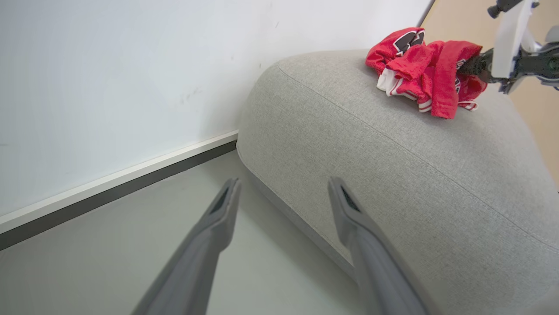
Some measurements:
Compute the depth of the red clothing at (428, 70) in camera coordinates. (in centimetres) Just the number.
30.3
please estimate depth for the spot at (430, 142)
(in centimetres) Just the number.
28.9
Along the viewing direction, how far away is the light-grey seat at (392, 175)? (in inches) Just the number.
11.4
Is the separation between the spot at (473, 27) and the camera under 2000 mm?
yep
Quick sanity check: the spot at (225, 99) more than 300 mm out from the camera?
yep
